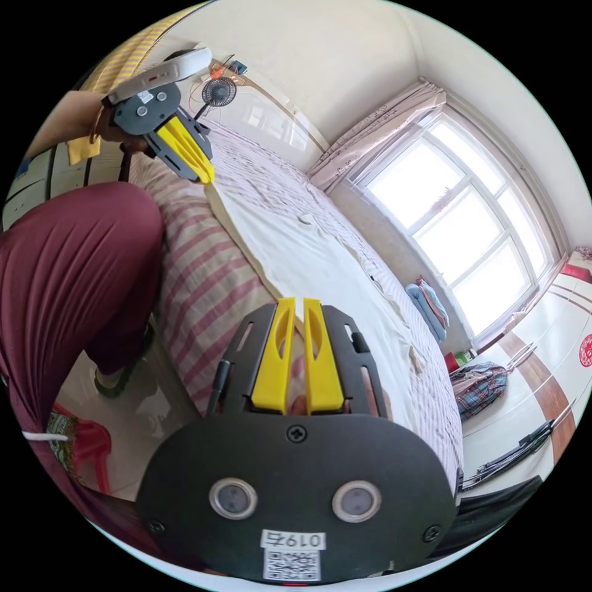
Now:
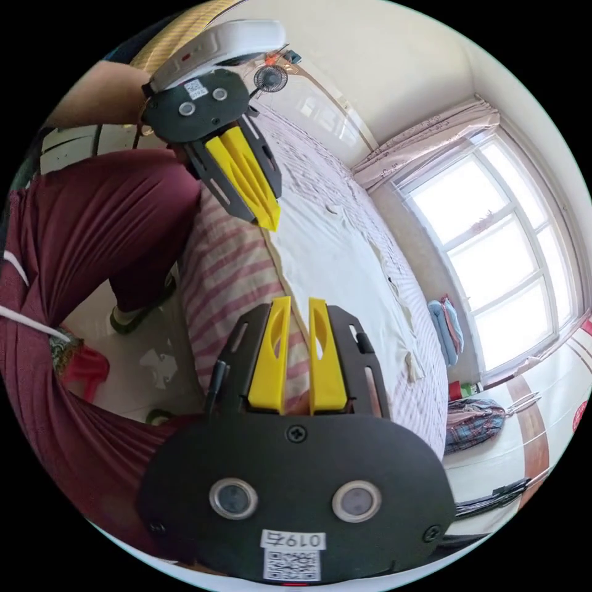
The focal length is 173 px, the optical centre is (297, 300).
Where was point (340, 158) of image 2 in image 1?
[294, 164]
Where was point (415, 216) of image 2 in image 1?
[376, 208]
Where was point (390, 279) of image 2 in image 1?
[372, 277]
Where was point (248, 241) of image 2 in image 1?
[240, 280]
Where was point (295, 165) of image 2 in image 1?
[257, 180]
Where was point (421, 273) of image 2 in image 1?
[392, 261]
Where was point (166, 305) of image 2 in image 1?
[149, 354]
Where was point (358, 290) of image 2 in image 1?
[354, 301]
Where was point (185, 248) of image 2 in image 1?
[160, 296]
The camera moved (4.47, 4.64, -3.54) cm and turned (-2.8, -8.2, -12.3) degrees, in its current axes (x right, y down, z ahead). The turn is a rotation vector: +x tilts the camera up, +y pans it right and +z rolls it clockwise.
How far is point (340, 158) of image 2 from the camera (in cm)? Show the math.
Match in image 1: (294, 164)
Lens distortion: too large to triangulate
Depth ≈ 180.1 cm
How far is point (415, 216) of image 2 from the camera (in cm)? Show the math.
Match in image 1: (376, 208)
Lens distortion: too large to triangulate
Depth ≈ 184.3 cm
